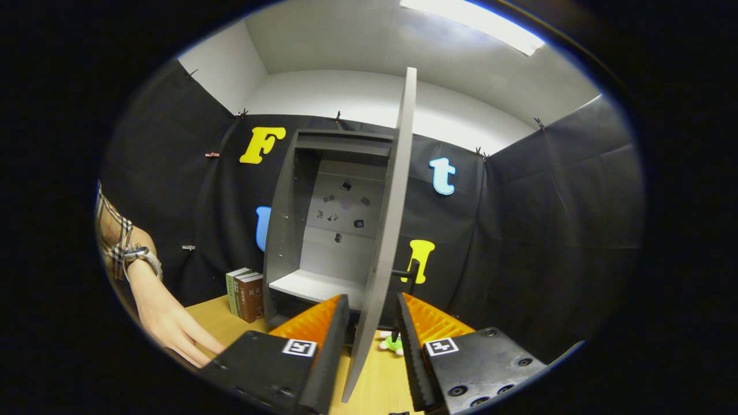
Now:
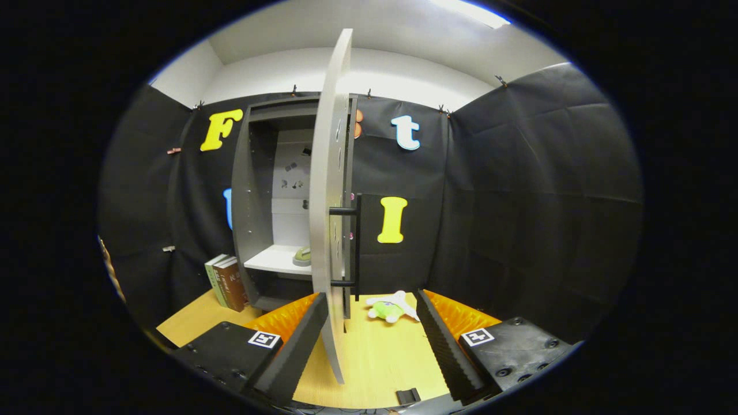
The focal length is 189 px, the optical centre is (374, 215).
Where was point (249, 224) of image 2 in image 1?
[282, 249]
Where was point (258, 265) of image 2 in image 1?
[282, 288]
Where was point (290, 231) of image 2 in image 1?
[317, 260]
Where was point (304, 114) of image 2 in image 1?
[352, 150]
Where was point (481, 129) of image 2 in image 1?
[515, 177]
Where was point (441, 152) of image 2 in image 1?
[474, 198]
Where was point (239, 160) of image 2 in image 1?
[282, 184]
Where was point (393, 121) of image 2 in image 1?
[431, 163]
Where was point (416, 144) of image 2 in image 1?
[451, 189]
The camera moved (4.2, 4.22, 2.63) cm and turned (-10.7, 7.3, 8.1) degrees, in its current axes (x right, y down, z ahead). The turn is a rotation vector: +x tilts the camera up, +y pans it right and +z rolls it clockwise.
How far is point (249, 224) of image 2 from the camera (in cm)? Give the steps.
Match in image 1: (282, 249)
Lens distortion: too large to triangulate
Estimated depth ~ 57.8 cm
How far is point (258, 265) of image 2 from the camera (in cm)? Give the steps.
Match in image 1: (282, 288)
Lens distortion: too large to triangulate
Estimated depth ~ 53.1 cm
